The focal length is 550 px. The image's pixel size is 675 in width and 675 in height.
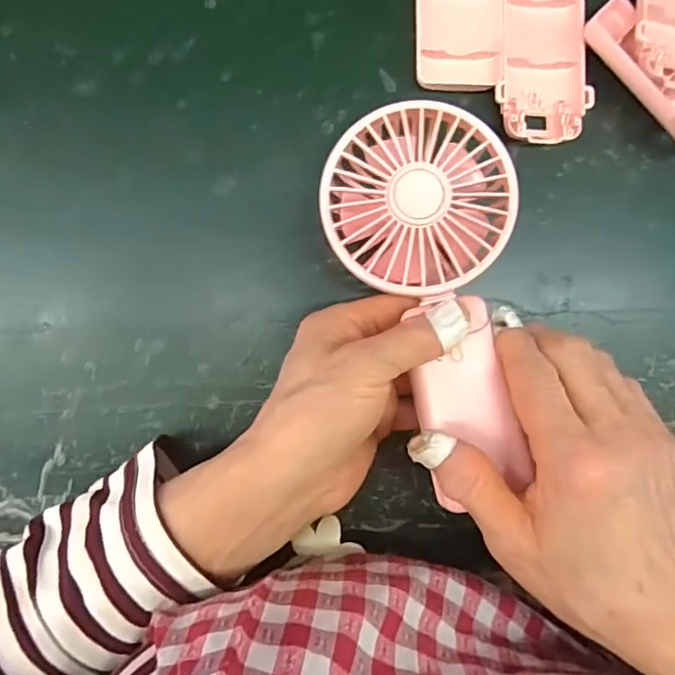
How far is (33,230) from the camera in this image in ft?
0.893

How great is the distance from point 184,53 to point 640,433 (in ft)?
0.911

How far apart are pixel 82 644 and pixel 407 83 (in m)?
0.297

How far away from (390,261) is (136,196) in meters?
0.135

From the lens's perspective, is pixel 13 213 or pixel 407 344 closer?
pixel 407 344

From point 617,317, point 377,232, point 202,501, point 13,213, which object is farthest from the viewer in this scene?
point 617,317

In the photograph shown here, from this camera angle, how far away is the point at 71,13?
0.902ft

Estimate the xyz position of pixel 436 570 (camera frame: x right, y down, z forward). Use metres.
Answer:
(0.043, 0.100, 0.240)

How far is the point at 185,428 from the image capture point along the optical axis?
287 millimetres

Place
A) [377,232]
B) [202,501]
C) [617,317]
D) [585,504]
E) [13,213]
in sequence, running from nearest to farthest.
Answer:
[585,504]
[202,501]
[377,232]
[13,213]
[617,317]

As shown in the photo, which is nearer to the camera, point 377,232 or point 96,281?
point 377,232

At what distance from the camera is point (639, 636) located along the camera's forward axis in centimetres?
19.8

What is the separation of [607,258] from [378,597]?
21.6 cm

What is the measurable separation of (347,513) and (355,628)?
97 mm

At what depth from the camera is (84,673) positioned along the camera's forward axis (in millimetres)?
225

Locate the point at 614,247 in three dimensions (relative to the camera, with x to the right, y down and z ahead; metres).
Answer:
(0.156, -0.051, 0.300)

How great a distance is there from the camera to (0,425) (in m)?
0.280

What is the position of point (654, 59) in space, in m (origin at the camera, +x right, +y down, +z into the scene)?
(0.163, -0.143, 0.270)

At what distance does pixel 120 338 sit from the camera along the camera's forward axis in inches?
11.07

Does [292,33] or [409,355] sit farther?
[292,33]

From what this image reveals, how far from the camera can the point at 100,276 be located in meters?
0.277

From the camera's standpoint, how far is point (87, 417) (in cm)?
28.4

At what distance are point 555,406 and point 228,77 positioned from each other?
22.5 centimetres
